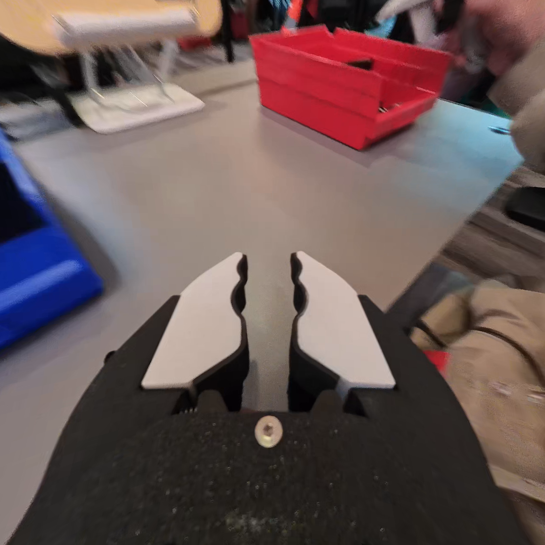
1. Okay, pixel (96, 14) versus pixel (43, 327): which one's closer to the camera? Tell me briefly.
Comparing pixel (96, 14) and pixel (43, 327), the smaller distance from the camera belongs to pixel (43, 327).
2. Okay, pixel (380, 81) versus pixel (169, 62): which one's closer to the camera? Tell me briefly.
Comparing pixel (380, 81) and pixel (169, 62), the smaller distance from the camera belongs to pixel (380, 81).
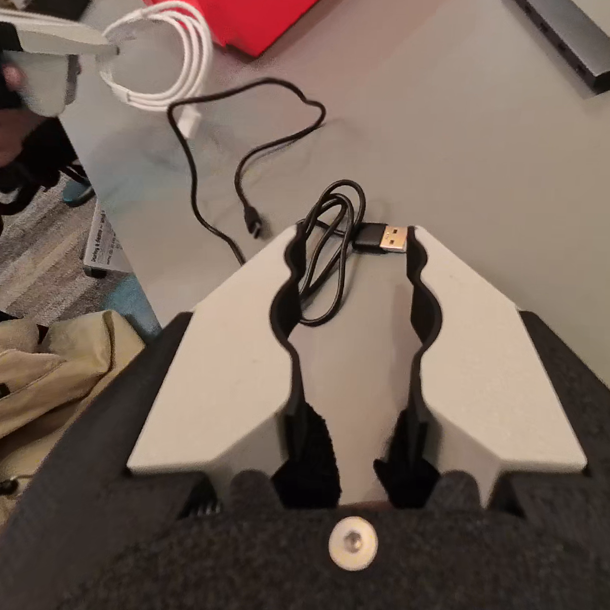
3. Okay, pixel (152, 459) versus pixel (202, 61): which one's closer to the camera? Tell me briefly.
Comparing pixel (152, 459) and pixel (202, 61), the smaller distance from the camera belongs to pixel (152, 459).
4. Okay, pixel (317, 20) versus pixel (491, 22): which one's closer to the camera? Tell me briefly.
Comparing pixel (317, 20) and pixel (491, 22), the smaller distance from the camera belongs to pixel (491, 22).
